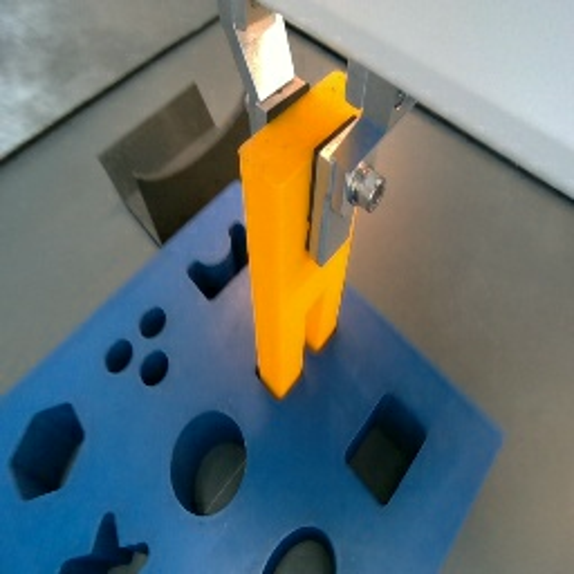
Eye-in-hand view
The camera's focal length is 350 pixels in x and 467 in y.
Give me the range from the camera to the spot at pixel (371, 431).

247 mm

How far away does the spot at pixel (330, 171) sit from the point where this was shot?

110 mm

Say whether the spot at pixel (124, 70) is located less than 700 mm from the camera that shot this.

Yes

